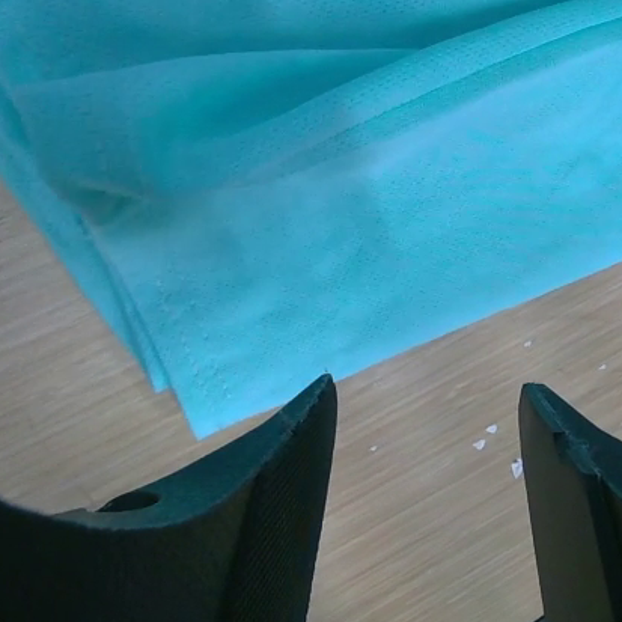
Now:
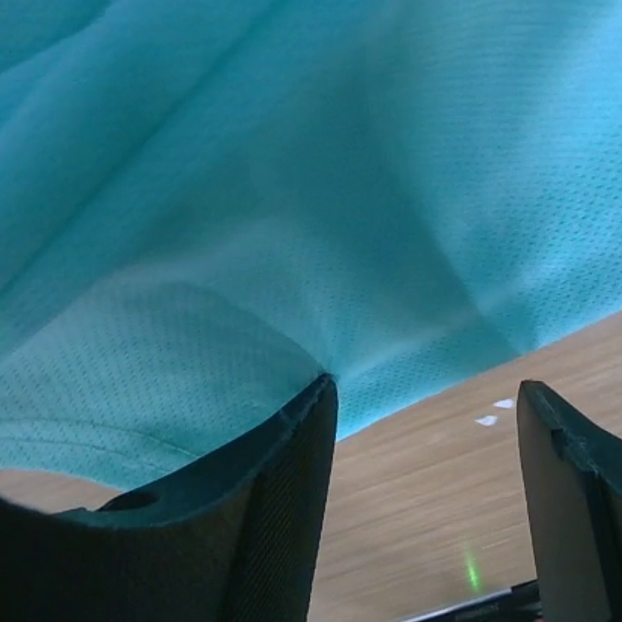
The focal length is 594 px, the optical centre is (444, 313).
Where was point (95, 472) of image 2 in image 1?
hidden
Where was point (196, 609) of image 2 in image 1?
on the gripper
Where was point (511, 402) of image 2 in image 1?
[494, 428]
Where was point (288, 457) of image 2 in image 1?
on the gripper
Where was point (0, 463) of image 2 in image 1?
hidden
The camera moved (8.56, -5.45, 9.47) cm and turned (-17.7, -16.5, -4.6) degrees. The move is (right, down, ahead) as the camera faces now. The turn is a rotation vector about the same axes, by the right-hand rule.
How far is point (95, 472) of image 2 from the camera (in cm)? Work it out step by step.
In image 1: hidden, so can't triangulate
Depth by eye ≈ 15.5 cm
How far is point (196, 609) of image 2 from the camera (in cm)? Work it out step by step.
In image 1: it moves with the camera, so can't triangulate
Depth by eye ≈ 6.0 cm
